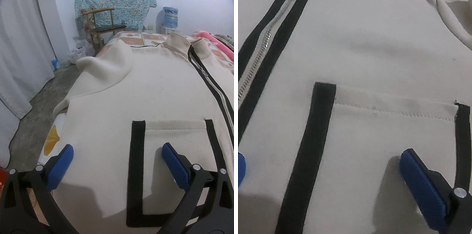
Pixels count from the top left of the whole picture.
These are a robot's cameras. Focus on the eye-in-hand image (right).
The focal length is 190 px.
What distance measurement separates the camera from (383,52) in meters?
0.15

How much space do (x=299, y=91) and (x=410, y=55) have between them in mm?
98

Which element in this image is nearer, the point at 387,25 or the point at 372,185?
the point at 372,185

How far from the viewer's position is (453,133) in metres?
0.13

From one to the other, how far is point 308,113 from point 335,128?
0.02 meters

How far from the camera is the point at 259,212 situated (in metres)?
0.09

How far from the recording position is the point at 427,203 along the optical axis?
81 millimetres

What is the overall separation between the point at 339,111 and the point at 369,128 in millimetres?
24

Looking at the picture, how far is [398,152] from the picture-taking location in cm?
12.1

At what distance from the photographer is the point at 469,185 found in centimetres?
11.5

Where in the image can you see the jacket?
(370, 34)

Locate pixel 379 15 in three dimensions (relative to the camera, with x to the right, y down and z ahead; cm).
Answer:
(2.9, -10.5, 18.2)

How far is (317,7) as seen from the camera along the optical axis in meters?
0.18

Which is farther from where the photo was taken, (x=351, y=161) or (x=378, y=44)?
(x=378, y=44)

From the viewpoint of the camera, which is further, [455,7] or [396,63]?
[455,7]

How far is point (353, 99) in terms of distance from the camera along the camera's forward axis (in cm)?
13.4

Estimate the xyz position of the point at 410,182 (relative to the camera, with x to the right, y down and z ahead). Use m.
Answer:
(0.032, 0.036, 0.101)

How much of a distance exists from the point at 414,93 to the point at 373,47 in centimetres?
5.3
